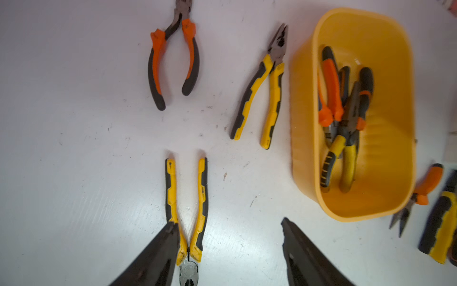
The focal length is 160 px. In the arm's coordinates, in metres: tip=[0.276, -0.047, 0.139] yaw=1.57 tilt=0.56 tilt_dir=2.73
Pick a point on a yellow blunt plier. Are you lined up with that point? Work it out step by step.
Yellow blunt plier: at (192, 251)
Going straight down, the gripper lands at: (208, 185)
Offset right in the image ≈ -0.019 m
Offset up in the image ≈ -0.077 m
Image right, in the arm's axes = (cos(yaw), sin(yaw)) = (cos(1.57), sin(1.57)) = (0.001, 1.000)
Image up, in the arm's axes = (-sin(yaw), cos(yaw)) = (-1.000, 0.001)
Move = offset right × image right + offset up × image up = -0.019 × (0.001, 1.000) + (-0.077) × (-1.000, 0.001) = (0.077, -0.019) m
New position = tip + move = (0.276, -0.047) + (0.077, -0.019) = (0.353, -0.066) m
Distance to move = √(0.077² + (-0.019)²) = 0.079 m
Lined up (within 0.02 m)? 0.079 ≥ 0.02, so no
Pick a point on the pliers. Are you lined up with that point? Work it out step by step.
Pliers: at (159, 37)
Going straight down, the gripper lands at: (208, 185)
Offset right in the image ≈ -0.059 m
Offset up in the image ≈ 0.172 m
Image right, in the arm's axes = (cos(yaw), sin(yaw)) = (cos(1.57), sin(1.57)) = (0.001, 1.000)
Image up, in the arm's axes = (-sin(yaw), cos(yaw)) = (-1.000, 0.001)
Move = offset right × image right + offset up × image up = -0.059 × (0.001, 1.000) + 0.172 × (-1.000, 0.001) = (-0.172, -0.059) m
New position = tip + move = (0.276, -0.047) + (-0.172, -0.059) = (0.104, -0.106) m
Distance to move = √((-0.172)² + (-0.059)²) = 0.182 m
Lined up (within 0.02 m)? 0.182 ≥ 0.02, so no
